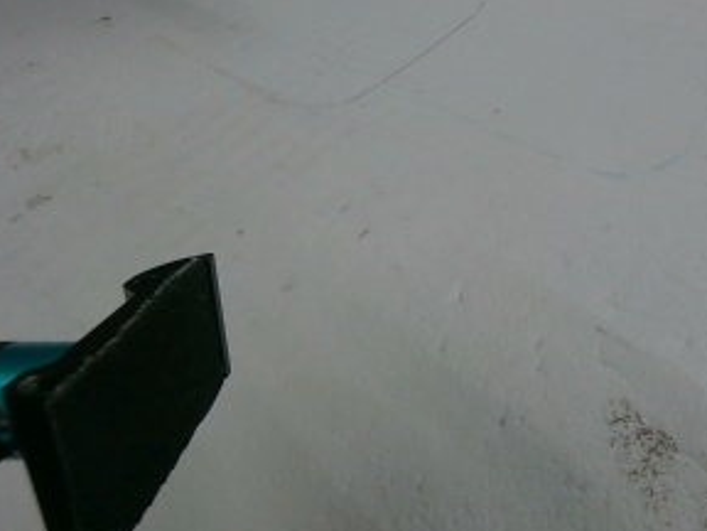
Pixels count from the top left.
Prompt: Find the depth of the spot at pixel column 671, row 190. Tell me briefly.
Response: That's 18.8 centimeters.

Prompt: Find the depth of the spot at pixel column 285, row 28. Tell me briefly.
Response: That's 28.9 centimeters.

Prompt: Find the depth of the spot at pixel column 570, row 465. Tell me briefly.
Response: That's 13.3 centimeters.

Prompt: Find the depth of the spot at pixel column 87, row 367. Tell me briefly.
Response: That's 6.5 centimeters.

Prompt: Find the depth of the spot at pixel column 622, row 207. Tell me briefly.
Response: That's 18.5 centimeters.

